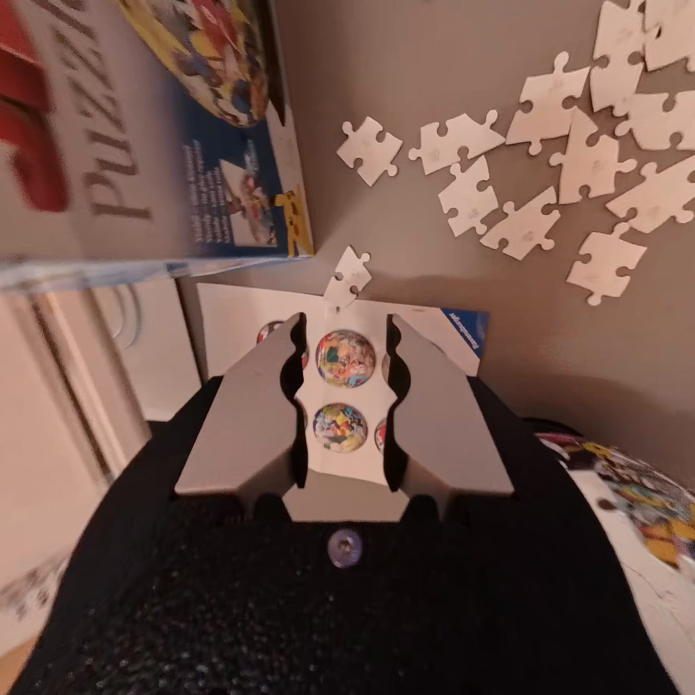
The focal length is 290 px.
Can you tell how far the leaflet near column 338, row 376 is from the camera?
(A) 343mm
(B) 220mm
(B)
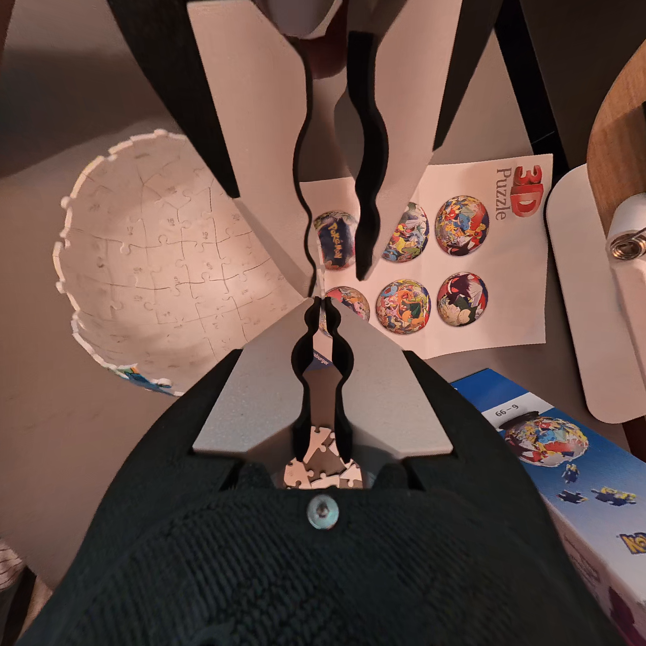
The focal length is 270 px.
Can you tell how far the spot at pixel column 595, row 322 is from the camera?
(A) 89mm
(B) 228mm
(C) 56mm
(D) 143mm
(B)
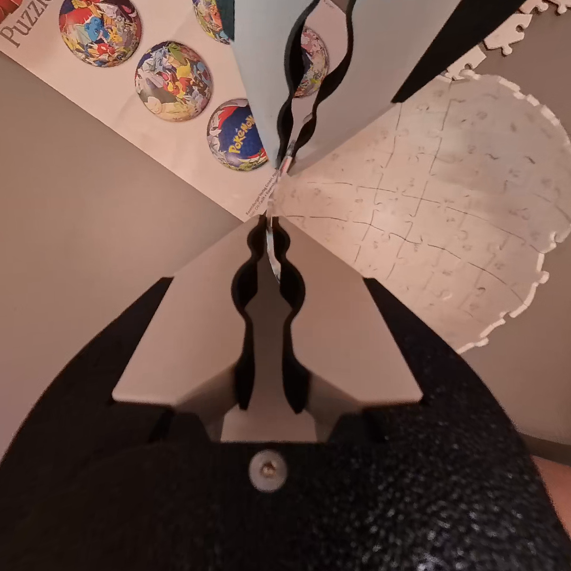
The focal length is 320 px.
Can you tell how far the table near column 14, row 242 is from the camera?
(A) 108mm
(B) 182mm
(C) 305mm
(B)
